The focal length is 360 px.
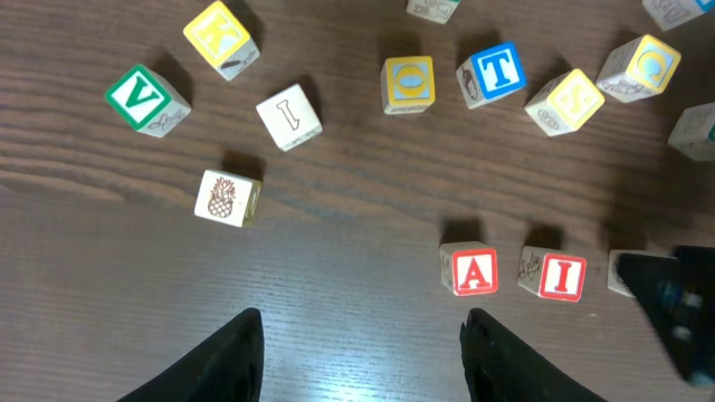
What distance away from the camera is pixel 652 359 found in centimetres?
28.0

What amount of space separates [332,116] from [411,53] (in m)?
0.07

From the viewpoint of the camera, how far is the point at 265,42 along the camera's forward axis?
0.25 m

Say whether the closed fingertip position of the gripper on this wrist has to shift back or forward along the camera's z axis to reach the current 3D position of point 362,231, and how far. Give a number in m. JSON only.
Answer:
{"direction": "forward", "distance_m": 0.165}

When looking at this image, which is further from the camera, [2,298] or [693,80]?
[693,80]

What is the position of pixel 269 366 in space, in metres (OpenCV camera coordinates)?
(-0.065, 0.119, 0.261)

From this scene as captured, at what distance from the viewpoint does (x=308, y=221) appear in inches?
10.14

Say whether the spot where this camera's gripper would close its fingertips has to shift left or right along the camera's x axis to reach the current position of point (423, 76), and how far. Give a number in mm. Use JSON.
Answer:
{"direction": "right", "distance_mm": 41}

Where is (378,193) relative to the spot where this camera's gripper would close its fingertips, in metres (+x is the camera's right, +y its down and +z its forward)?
(0.014, -0.039, 0.164)

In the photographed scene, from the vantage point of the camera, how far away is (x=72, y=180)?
0.25 meters

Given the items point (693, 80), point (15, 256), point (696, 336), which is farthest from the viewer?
point (693, 80)

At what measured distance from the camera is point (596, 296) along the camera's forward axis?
0.899ft

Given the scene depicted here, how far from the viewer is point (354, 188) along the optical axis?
0.26 metres

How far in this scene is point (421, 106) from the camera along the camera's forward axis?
23.5 cm

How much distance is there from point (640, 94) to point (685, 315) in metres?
0.15

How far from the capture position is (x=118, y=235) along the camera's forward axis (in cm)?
25.0

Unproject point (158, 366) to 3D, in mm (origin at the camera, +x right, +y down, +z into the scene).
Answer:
(-144, 118, 256)

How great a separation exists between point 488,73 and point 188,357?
227mm

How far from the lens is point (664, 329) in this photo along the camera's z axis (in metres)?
0.21

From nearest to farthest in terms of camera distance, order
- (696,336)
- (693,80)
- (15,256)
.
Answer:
(696,336) → (15,256) → (693,80)

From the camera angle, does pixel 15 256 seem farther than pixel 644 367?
No

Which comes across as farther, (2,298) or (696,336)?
(2,298)

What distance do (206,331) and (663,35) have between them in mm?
399

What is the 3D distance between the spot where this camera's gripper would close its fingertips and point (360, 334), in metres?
0.18

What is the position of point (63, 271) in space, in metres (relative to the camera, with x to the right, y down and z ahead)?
(-0.206, 0.049, 0.249)

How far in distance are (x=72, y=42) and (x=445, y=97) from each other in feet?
0.85

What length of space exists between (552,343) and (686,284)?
0.10 m
